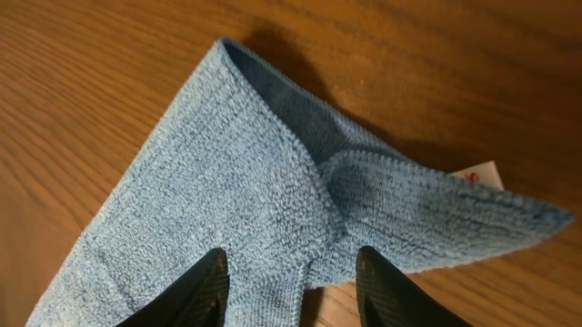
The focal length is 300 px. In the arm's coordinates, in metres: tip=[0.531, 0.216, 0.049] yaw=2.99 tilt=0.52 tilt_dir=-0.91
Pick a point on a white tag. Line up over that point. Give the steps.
White tag: at (482, 173)
Spot straight below the gripper: (319, 238)
Offset right in the image ≈ 0.061 m
Offset up in the image ≈ 0.029 m
Image right, in the arm's axes = (cos(yaw), sin(yaw)) = (cos(2.99), sin(2.99)) = (-0.989, 0.151)
Image up, in the arm's axes = (-sin(yaw), cos(yaw)) = (-0.151, -0.989)
Move = offset right × image right + offset up × image up = 0.061 × (-0.989, 0.151) + 0.029 × (-0.151, -0.989) = (-0.065, -0.019) m
Target = tip + move = (0.531, 0.216) + (-0.065, -0.019) = (0.466, 0.197) m
Distance to move = √((-0.065)² + (-0.019)²) = 0.068 m
Lined up before moving (within 0.02 m)? 0.068 ≥ 0.02, so no
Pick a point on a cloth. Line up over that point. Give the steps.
Cloth: at (259, 178)
Spot straight below the gripper: (319, 238)
Offset right in the image ≈ -0.029 m
Offset up in the image ≈ 0.024 m
Image right, in the arm's axes = (cos(yaw), sin(yaw)) = (cos(2.99), sin(2.99)) = (-0.989, 0.151)
Image up, in the arm's axes = (-sin(yaw), cos(yaw)) = (-0.151, -0.989)
Move = offset right × image right + offset up × image up = -0.029 × (-0.989, 0.151) + 0.024 × (-0.151, -0.989) = (0.025, -0.028) m
Target = tip + move = (0.531, 0.216) + (0.025, -0.028) = (0.556, 0.188) m
Distance to move = √(0.025² + (-0.028)²) = 0.038 m
Lined up before moving (within 0.02 m)? 0.038 ≥ 0.02, so no
